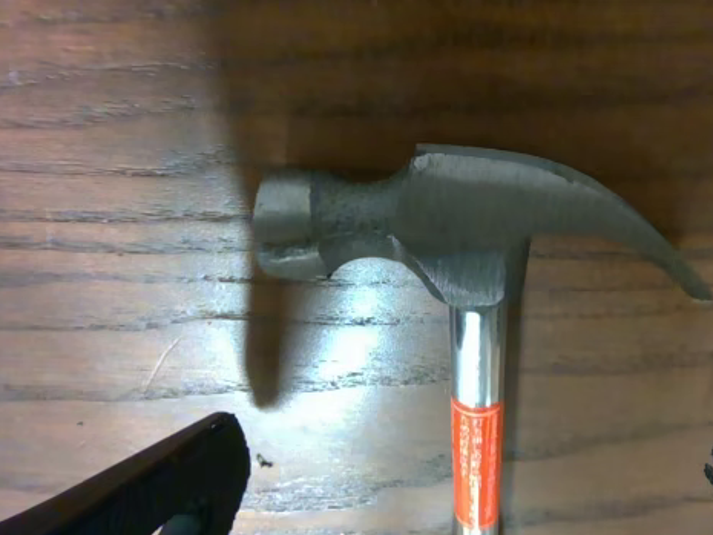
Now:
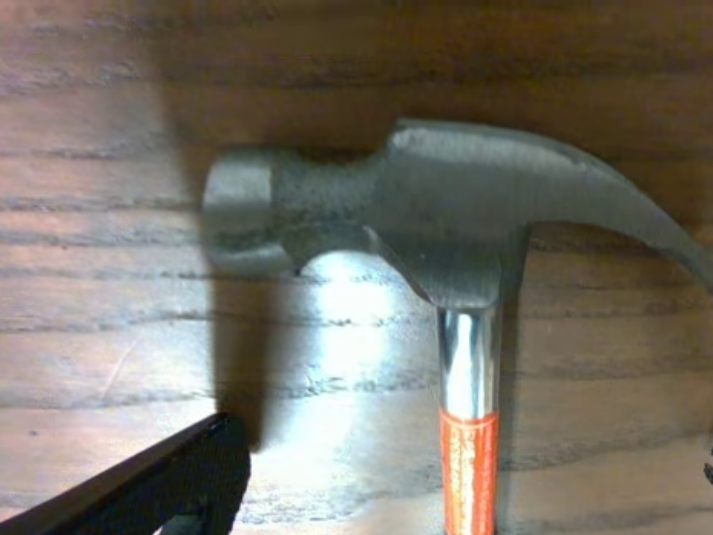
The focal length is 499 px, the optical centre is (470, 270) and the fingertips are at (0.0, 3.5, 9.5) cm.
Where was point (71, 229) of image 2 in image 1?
[127, 238]
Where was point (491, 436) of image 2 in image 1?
[497, 424]
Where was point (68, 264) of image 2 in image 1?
[122, 269]
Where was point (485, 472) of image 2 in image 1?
[491, 458]
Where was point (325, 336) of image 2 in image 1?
[348, 334]
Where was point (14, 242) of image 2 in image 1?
[77, 250]
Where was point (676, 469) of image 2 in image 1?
[668, 461]
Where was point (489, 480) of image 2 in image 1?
[495, 466]
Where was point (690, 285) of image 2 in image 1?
[674, 289]
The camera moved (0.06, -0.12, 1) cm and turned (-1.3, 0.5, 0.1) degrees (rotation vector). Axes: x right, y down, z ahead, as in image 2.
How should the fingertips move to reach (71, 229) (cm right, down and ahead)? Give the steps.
Same point in image 1: (127, 238)
Lens distortion: small
Corrected for the turn = (127, 238) rotated by (1.3, -0.5, -0.1) degrees = (120, 227)
Parallax in x = 120 - 71 = 49 px
Pixels from centre = 120 - 470 = -350 px
Depth = (focal length * move right - pixels from centre * move ahead) / parallax = (499 * 0.06 - (-350) * 1) / 49 = (29.94 - (-350)) / 49 = 379.94 / 49 = 7.8 cm
Right of the camera = (x - centre x) * depth / focal length = (71 - 470) * 7.8 / 499 = -6.2 cm
Down from the camera = (y - centre y) * depth / focal length = (229 - 270) * 7.8 / 499 = -0.6 cm
From the fingertips = (right, down, depth) - fingertips = (-6.2, -0.6, 7.8) - (0.0, 3.5, 9.5) = (-6.2, -4.1, -1.7) cm
Between the fingers? no
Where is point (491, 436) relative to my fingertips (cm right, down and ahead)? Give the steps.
Same point in image 1: (497, 424)
Lens distortion: small
Corrected for the turn = (497, 424) rotated by (1.3, -0.5, -0.1) degrees = (493, 412)
Parallax in y = 412 - 436 = -24 px
Pixels from centre = 412 - 270 = 142 px
Depth = (focal length * move down - pixels from centre * move ahead) / parallax = (499 * (-0.12) - 142 * 1) / (-24) = (-59.88 - 142) / (-24) = -201.88 / (-24) = 8.4 cm
Right of the camera = (x - centre x) * depth / focal length = (491 - 470) * 8.4 / 499 = 0.4 cm
Down from the camera = (y - centre y) * depth / focal length = (436 - 270) * 8.4 / 499 = 2.8 cm
From the fingertips = (right, down, depth) - fingertips = (0.4, 2.8, 8.4) - (0.0, 3.5, 9.5) = (0.4, -0.7, -1.1) cm
Between the fingers? maybe
